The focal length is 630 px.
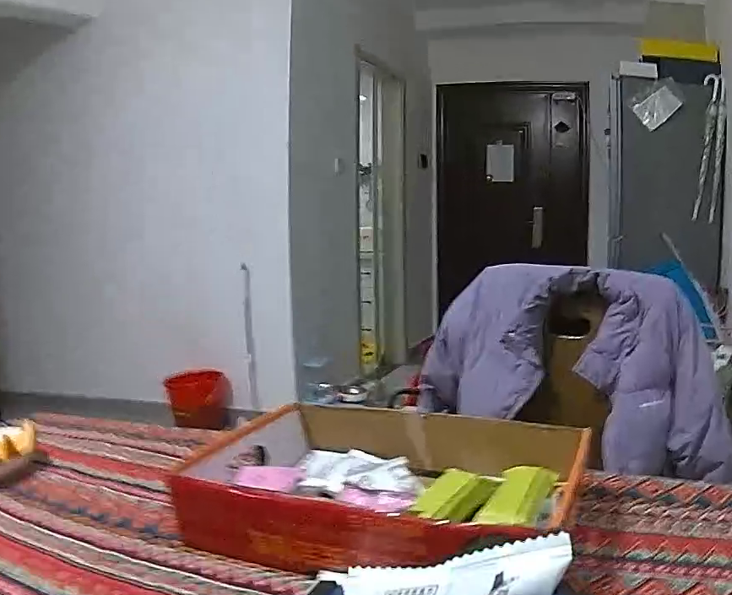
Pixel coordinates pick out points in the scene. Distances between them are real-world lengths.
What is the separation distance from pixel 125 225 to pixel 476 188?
267.4 centimetres

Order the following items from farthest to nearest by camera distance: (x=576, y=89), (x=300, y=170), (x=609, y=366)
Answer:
1. (x=576, y=89)
2. (x=300, y=170)
3. (x=609, y=366)

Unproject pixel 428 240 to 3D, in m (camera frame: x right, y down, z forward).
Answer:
(0.479, -0.456, 4.928)

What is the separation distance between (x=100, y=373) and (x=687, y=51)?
3.699 meters

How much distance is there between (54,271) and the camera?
363.1cm

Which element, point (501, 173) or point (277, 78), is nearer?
point (277, 78)

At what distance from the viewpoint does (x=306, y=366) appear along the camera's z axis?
3.176 meters

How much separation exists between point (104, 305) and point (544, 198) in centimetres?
318.4

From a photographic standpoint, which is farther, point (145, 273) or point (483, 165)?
point (483, 165)

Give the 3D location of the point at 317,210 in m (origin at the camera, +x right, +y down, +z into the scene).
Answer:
(-0.252, -0.456, 3.251)

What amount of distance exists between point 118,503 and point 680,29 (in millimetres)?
3785

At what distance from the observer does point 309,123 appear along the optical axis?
10.226 ft

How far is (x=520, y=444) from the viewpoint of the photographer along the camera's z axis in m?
0.598

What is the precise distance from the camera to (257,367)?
3140mm

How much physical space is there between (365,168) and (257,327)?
1348mm

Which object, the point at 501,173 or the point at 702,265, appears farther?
the point at 501,173

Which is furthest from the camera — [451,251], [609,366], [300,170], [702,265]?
[451,251]

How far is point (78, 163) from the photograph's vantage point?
3455mm

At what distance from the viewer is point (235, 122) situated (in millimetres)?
3018

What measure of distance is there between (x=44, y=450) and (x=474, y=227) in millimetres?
4364

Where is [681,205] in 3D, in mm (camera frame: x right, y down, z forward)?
(1456, -500, 2701)

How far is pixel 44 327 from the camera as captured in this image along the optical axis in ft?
12.274

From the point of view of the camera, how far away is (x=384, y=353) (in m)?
4.223
